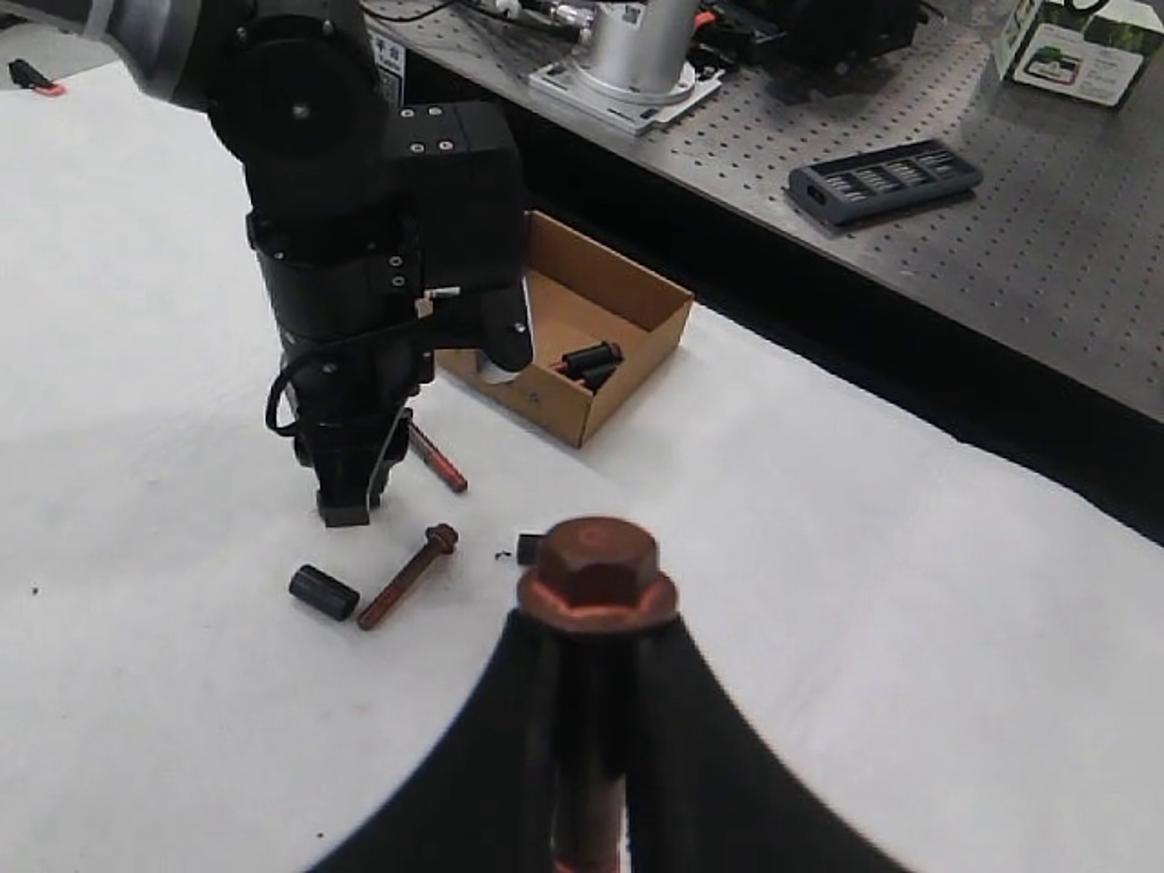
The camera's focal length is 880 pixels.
* **the copper bolt seen at [442, 537] range from camera:** 52.1 cm
* **required jaw opening for the rusty bolt seen at [595, 581]:** 1.7 cm
* **the rusty bolt seen at [595, 581] camera range:** 10.1 cm
